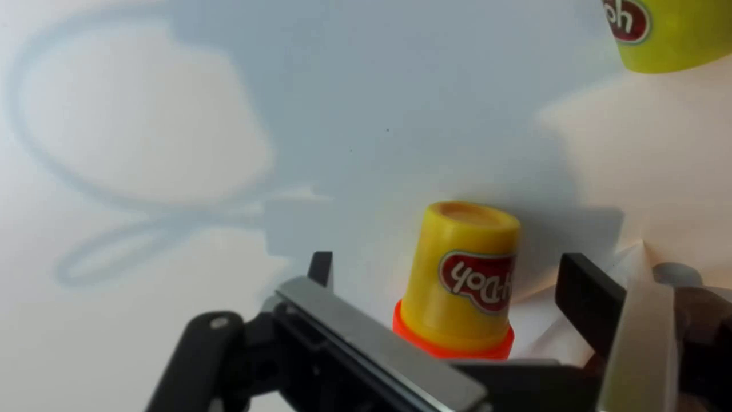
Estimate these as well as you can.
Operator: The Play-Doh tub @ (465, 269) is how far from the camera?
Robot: 15.7 centimeters
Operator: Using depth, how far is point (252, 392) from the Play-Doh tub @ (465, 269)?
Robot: 8.5 centimeters
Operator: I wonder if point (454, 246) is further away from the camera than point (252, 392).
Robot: yes
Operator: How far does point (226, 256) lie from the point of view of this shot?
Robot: 20.8 centimeters
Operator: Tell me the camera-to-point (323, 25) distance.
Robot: 16.3 centimeters
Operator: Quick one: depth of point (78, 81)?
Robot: 17.8 centimeters
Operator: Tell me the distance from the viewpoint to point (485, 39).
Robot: 16.0 centimeters
